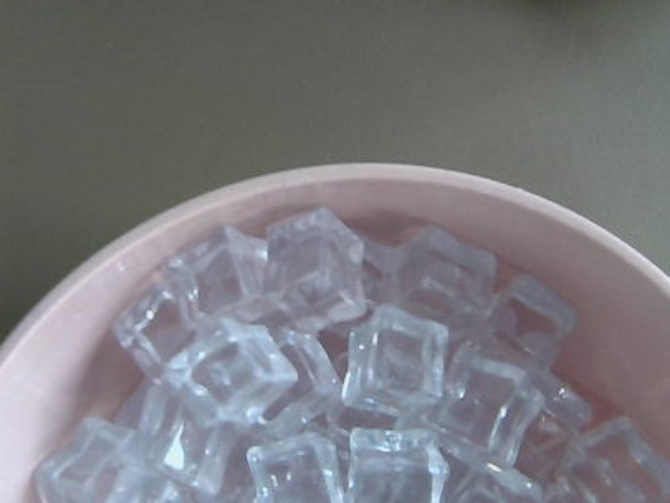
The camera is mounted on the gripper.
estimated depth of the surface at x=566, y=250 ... 18.3cm
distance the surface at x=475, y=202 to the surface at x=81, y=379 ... 11.3cm
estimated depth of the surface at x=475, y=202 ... 17.6cm
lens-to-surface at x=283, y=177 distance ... 16.8cm
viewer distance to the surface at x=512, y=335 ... 21.4cm
